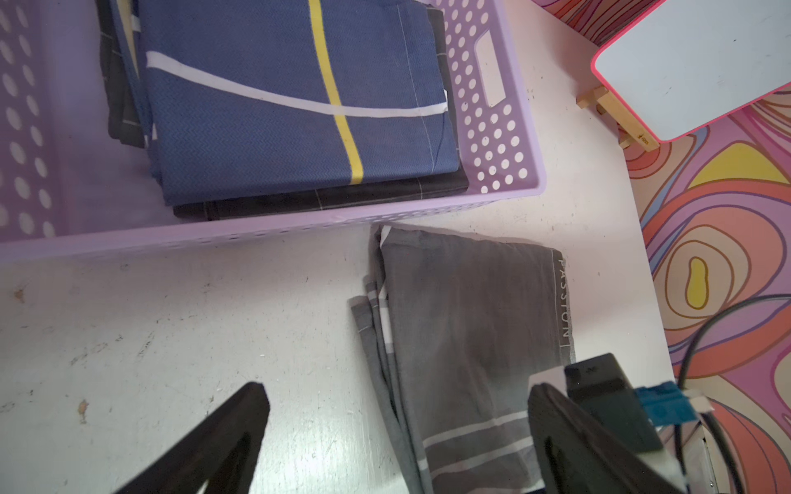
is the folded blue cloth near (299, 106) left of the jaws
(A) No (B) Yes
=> B
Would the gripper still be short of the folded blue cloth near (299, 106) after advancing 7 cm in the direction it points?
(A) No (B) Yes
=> B
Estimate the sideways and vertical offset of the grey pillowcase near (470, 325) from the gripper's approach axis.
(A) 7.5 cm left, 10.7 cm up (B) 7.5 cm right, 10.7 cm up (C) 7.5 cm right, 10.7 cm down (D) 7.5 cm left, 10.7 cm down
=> C
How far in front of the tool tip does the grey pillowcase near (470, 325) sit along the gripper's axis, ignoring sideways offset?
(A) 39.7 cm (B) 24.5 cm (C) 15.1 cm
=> C
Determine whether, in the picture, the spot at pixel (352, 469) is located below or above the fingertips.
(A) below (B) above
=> A
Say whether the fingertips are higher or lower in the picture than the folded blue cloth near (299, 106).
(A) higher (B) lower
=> B
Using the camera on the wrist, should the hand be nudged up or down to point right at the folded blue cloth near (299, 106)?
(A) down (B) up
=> B
